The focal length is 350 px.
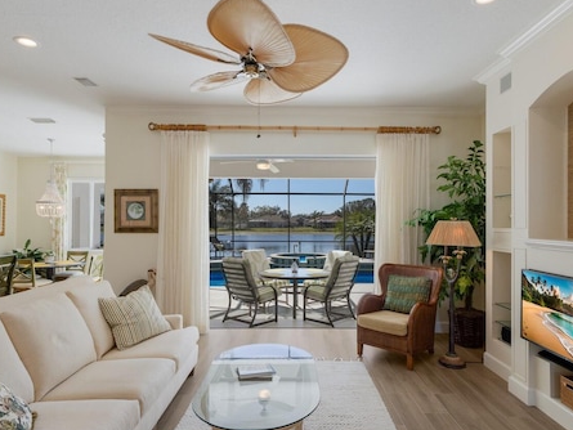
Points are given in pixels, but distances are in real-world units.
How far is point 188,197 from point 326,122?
6.89 ft

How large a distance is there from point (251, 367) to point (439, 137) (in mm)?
3874

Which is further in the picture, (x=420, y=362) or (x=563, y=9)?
(x=420, y=362)

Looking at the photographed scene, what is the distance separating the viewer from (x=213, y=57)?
2.18 metres

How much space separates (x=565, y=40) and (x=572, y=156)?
0.89m

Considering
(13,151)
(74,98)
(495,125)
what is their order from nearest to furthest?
(495,125)
(74,98)
(13,151)

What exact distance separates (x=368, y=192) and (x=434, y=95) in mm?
5261

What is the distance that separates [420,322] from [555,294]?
4.24ft

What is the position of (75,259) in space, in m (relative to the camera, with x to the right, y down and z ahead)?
(-4.21, 0.90, 7.14)

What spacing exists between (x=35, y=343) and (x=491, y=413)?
127 inches

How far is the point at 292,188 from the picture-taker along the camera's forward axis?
9.38m

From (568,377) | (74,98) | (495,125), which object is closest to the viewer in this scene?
(568,377)

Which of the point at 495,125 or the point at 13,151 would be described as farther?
the point at 13,151

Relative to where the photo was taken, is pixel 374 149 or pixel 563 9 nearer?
pixel 563 9

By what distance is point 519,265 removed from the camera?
9.85ft

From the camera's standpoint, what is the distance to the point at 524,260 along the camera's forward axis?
2938 millimetres

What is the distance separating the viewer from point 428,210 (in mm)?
4576

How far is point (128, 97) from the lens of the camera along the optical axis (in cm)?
447

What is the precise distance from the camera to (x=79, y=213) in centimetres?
793

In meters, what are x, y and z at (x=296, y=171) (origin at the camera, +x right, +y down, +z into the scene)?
(0.22, -0.88, 7.29)

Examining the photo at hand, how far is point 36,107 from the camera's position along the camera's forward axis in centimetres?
478

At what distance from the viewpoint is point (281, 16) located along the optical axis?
106 inches

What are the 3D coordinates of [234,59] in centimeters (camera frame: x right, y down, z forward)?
(-33, -100, 232)
